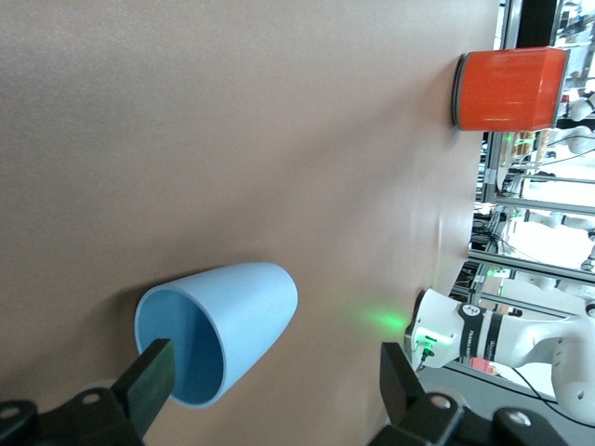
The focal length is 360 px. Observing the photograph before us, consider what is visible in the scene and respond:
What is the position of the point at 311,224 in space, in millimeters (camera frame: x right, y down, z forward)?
(13, -3, 401)

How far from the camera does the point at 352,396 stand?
0.604 metres

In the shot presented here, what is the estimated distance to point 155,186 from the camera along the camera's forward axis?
9.09 inches

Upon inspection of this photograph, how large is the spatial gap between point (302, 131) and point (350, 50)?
0.432ft

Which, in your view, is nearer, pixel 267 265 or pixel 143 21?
pixel 143 21

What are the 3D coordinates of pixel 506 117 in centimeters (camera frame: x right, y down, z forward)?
(45.5, -24.2, 78.9)

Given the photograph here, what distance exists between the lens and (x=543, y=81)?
0.723 metres

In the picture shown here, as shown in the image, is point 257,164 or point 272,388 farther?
point 272,388

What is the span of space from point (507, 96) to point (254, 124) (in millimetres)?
697

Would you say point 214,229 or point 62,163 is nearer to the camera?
point 62,163

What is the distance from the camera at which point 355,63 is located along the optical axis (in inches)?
16.69

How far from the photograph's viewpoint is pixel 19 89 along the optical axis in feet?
0.538

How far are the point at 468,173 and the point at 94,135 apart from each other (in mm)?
1187

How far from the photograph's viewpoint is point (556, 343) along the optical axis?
73.7 centimetres

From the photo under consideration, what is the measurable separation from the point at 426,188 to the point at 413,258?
0.155 m

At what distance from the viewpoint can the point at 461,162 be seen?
1.051 metres

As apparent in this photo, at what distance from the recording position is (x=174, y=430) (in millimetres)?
281

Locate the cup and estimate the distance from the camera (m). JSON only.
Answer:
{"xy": [231, 316], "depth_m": 0.214}
